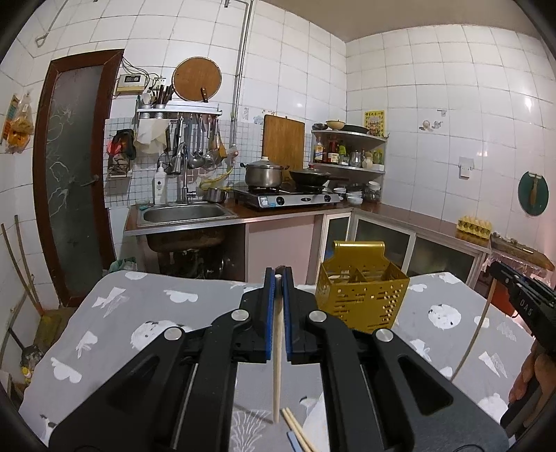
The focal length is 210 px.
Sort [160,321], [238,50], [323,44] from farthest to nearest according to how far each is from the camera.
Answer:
[323,44] > [238,50] > [160,321]

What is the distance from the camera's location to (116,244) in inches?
47.03

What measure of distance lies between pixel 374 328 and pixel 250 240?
3.043 ft

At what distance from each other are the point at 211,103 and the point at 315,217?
1.115 metres

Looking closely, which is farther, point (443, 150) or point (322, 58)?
point (322, 58)

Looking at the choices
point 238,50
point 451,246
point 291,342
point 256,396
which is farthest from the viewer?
point 238,50

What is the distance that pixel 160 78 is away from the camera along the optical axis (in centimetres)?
105.2

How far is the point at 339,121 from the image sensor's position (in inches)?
69.08

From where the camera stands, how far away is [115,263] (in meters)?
1.103

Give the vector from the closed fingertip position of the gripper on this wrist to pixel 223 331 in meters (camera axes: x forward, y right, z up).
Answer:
(-0.062, -0.019, -0.005)

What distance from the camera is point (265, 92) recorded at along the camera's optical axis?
156.0 cm

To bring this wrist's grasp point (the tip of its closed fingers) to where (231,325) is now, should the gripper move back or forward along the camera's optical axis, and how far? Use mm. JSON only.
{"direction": "back", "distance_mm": 58}

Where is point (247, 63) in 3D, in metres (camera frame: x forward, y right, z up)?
(1.389, -0.245, 1.283)

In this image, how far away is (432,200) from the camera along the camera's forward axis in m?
1.536

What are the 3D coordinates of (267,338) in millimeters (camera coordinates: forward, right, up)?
(70, -4, -43)

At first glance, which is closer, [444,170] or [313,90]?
[444,170]

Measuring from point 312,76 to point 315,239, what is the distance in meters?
1.603

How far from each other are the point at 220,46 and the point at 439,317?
1.990 metres

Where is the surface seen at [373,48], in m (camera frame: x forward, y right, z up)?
(1.647, 1.072, 1.949)

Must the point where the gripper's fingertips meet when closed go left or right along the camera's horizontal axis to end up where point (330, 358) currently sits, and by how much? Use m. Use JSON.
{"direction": "right", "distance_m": 0.017}

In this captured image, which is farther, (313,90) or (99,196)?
(313,90)

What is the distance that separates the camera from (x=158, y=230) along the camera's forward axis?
83.8 cm

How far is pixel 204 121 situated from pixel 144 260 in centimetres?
98.1

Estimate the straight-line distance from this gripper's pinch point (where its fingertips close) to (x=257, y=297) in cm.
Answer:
3.7

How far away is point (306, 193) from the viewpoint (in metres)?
1.430

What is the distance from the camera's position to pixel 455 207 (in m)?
1.354

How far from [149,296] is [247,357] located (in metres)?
0.434
